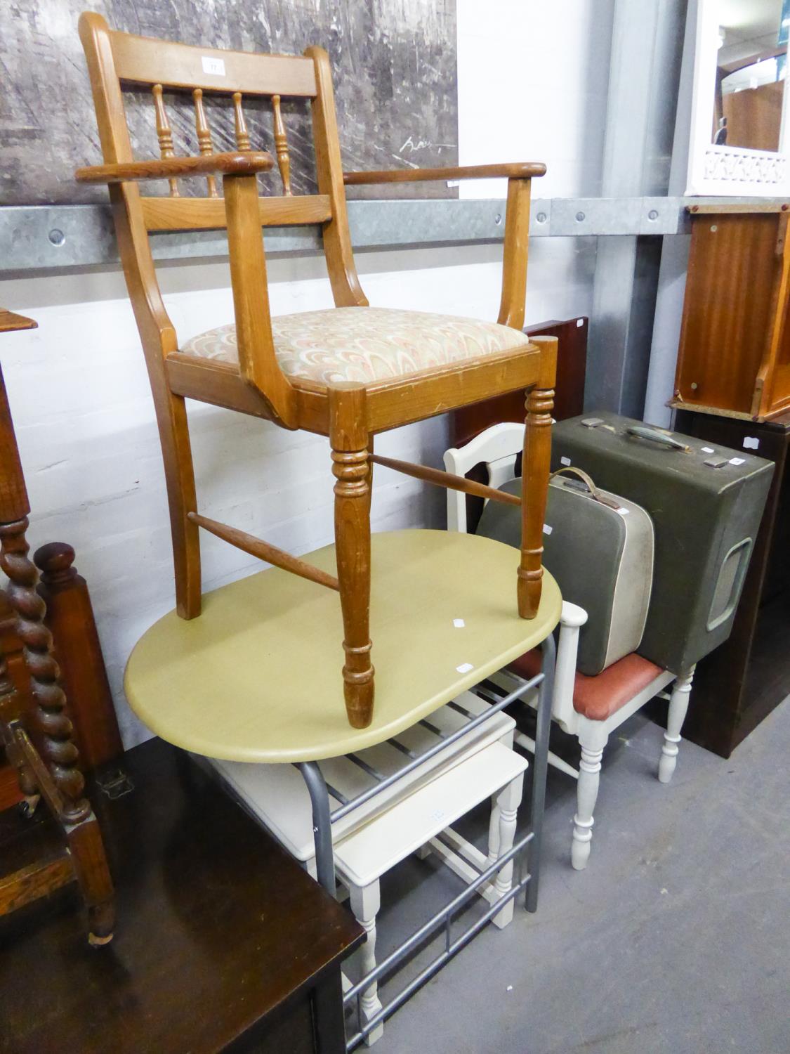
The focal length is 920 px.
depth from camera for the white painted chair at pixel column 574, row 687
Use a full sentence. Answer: The depth of the white painted chair at pixel column 574, row 687 is 178 cm.
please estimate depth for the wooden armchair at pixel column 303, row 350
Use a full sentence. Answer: The distance between the lens and the wooden armchair at pixel column 303, row 350 is 126 cm.
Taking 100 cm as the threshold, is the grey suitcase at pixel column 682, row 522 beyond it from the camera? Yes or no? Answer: yes
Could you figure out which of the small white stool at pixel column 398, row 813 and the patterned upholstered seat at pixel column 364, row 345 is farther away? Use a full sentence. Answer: Between the small white stool at pixel column 398, row 813 and the patterned upholstered seat at pixel column 364, row 345, the object deeper in the scene is the small white stool.
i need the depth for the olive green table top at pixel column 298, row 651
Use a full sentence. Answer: From the viewpoint of this photo, the olive green table top at pixel column 298, row 651 is 144 cm away.
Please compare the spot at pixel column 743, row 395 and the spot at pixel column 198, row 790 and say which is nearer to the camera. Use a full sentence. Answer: Between the spot at pixel column 743, row 395 and the spot at pixel column 198, row 790, the one closer to the camera is the spot at pixel column 198, row 790.
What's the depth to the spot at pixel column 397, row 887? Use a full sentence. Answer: The distance from the camera to the spot at pixel column 397, row 887 is 182 cm.
